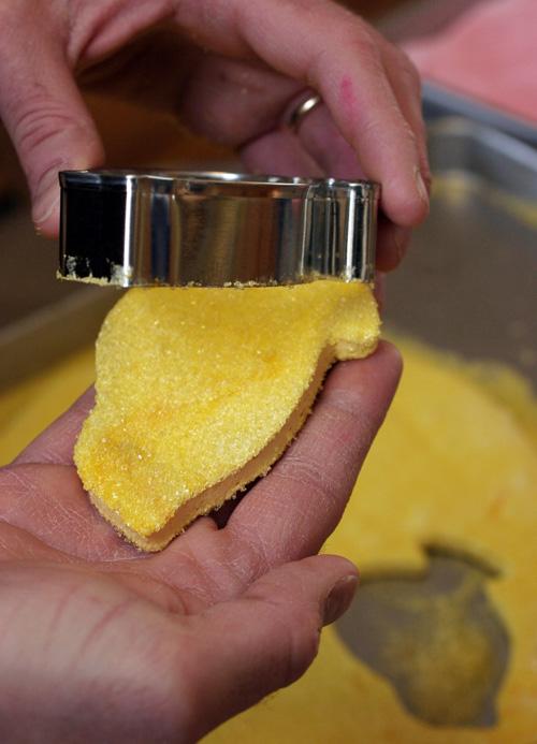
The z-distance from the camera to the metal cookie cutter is twenty-nine centimetres.
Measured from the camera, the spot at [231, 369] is thirty-five centimetres away.
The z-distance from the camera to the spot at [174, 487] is thirty-two centimetres.
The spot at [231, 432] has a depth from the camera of thirty-four centimetres.
